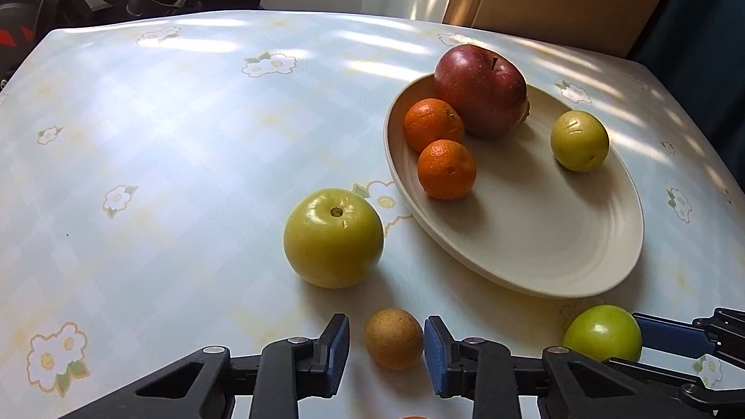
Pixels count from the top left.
In the real world, how wide is the yellow-green apple (inches)? Tell me briefly.
Somewhere near 2 in.
What's the z-distance of the table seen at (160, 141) from the camera (inches)? Tell me briefly.
Looks like 9 in.
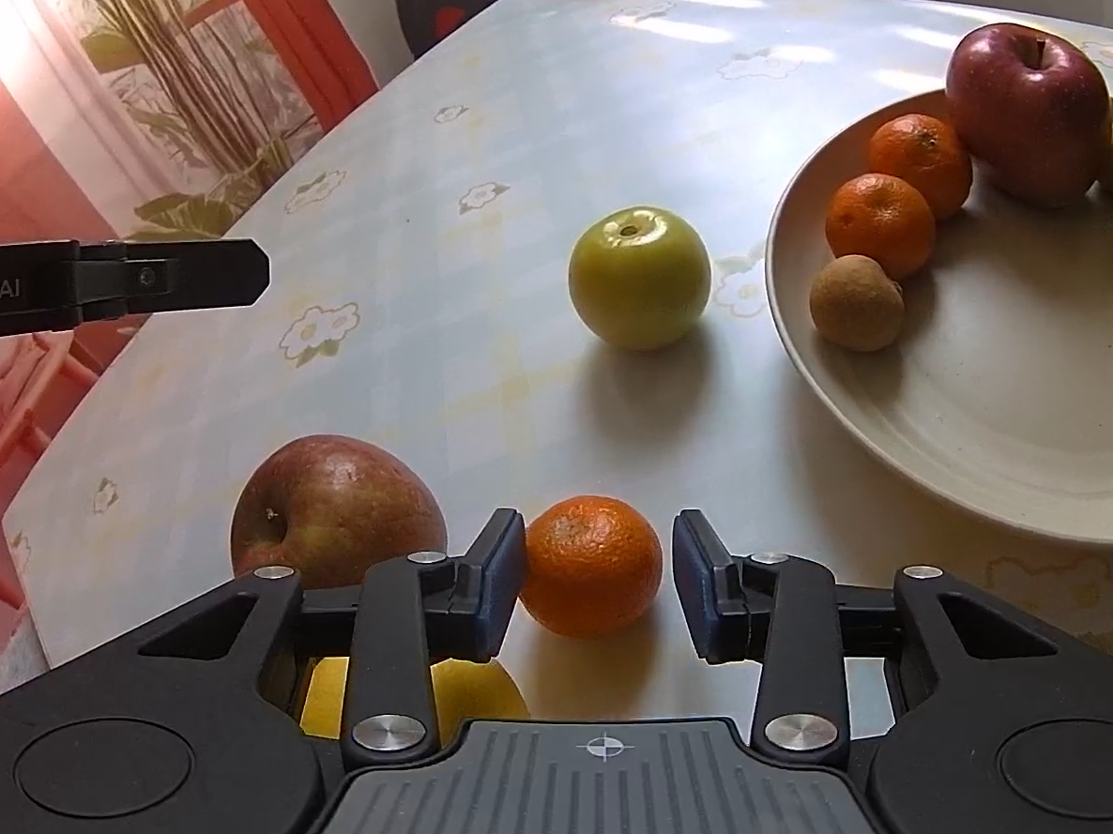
In the real world, how wide is the green-yellow apple seen at (641, 276) (inches)? Tell me briefly.
Somewhere near 2 in.
What's the z-distance of the table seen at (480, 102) from the camera (inches)? Tell me briefly.
Looks like 17 in.
